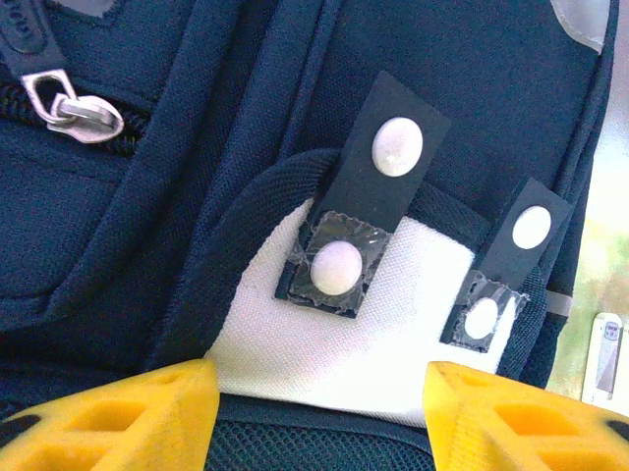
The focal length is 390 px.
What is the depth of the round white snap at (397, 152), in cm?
9.9
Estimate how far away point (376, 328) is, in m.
0.118
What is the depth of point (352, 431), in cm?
11.3
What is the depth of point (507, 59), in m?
0.141
